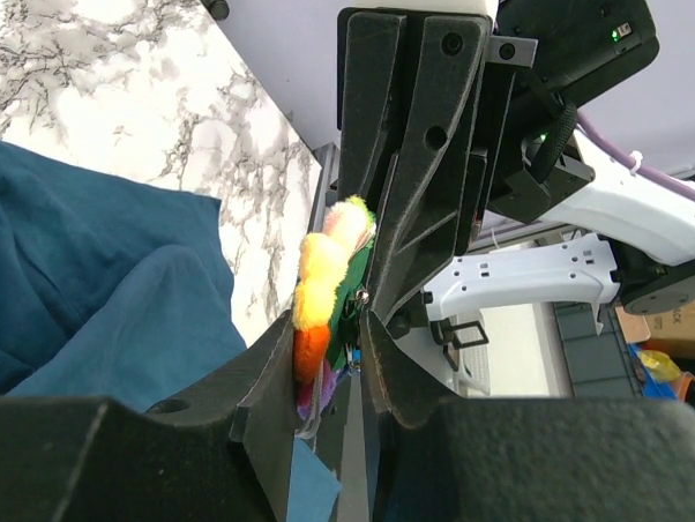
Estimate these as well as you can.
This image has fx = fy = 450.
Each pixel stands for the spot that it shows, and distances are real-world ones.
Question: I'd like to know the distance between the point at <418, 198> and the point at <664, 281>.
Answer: ~36.4 cm

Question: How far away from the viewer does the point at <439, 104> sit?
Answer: Roughly 16.5 cm.

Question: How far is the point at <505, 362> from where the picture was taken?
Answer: Around 240.3 cm.

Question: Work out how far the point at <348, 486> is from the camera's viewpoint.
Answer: Approximately 53.2 cm.

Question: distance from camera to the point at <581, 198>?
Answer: It's roughly 33.1 cm from the lens.

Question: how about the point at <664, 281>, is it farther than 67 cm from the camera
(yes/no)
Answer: no

